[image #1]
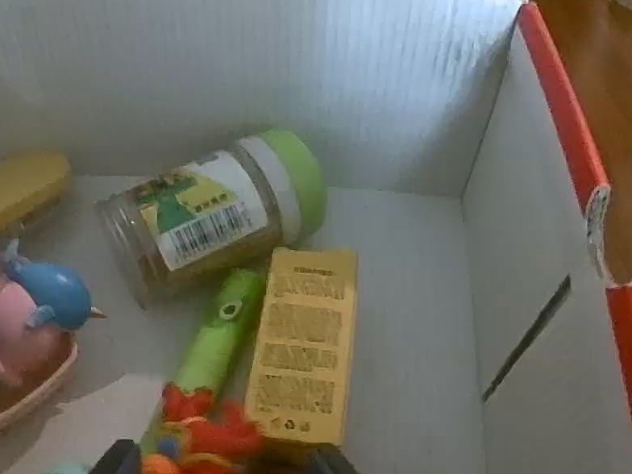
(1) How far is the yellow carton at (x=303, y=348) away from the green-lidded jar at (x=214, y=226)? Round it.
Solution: 5 cm
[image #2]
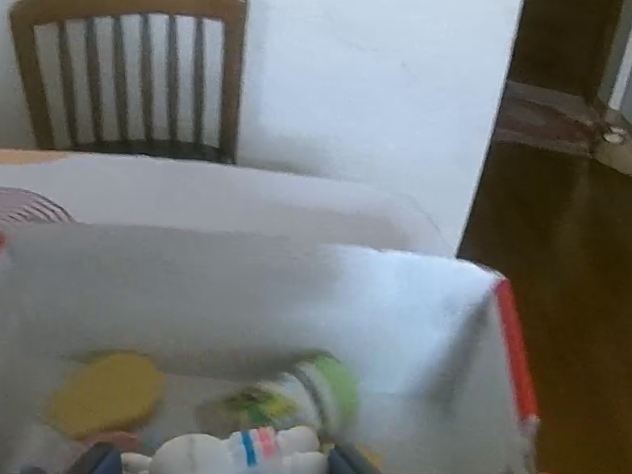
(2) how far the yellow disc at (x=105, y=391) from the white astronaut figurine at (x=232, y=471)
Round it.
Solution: 22 cm
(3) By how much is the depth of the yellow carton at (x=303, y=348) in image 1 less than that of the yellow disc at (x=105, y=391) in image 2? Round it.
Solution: 16 cm
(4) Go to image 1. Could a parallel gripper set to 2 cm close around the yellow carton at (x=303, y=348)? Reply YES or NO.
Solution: NO
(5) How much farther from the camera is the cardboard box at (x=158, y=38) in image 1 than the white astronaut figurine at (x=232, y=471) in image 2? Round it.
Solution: 7 cm
